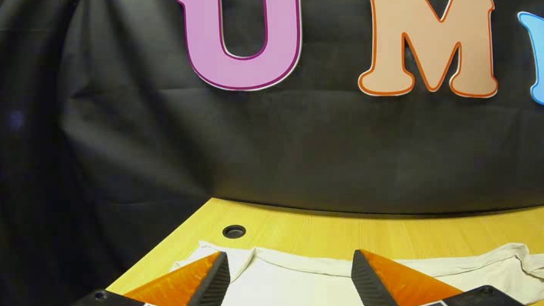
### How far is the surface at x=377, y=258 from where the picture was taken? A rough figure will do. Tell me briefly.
12 cm from the camera.

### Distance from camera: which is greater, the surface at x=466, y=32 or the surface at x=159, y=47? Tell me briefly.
The surface at x=159, y=47, by depth.

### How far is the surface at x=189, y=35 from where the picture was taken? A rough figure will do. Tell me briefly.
Looks like 37 cm.

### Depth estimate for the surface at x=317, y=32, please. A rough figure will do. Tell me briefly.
31 cm or so.

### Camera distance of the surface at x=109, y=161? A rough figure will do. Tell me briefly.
It's 51 cm away.

